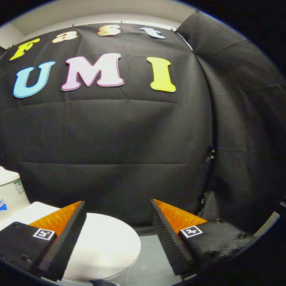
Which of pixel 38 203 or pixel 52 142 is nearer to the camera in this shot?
pixel 38 203

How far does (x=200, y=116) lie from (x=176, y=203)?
0.650 metres

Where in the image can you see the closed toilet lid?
[102, 242]

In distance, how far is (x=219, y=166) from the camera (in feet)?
2.466

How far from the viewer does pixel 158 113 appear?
0.700 m

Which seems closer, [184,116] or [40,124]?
[40,124]

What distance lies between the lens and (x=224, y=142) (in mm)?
722

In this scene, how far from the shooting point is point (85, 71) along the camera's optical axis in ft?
1.945

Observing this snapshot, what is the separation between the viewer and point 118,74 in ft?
2.082

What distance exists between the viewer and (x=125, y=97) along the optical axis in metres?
0.653

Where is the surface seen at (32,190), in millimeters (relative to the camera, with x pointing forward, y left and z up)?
(517, 643, -325)

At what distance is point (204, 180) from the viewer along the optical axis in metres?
0.803

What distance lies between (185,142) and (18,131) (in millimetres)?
1003

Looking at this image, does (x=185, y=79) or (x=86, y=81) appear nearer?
(x=86, y=81)

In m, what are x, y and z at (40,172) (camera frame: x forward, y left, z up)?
(0.540, 0.560, -0.188)

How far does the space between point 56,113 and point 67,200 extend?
571mm

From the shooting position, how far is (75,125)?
23.59 inches

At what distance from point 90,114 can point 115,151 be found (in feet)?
0.838
